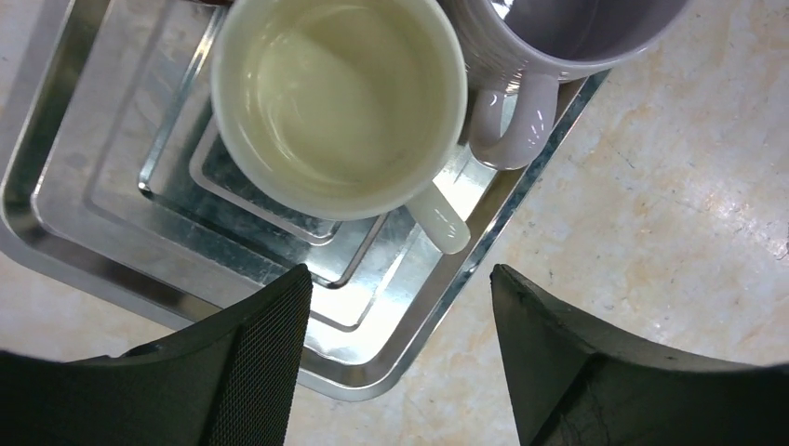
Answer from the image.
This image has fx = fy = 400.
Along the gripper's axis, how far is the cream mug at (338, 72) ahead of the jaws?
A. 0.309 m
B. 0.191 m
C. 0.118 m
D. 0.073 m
C
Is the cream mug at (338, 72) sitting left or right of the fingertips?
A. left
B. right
A
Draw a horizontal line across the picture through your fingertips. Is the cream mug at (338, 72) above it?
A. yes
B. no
A
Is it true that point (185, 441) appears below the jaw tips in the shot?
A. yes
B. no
A
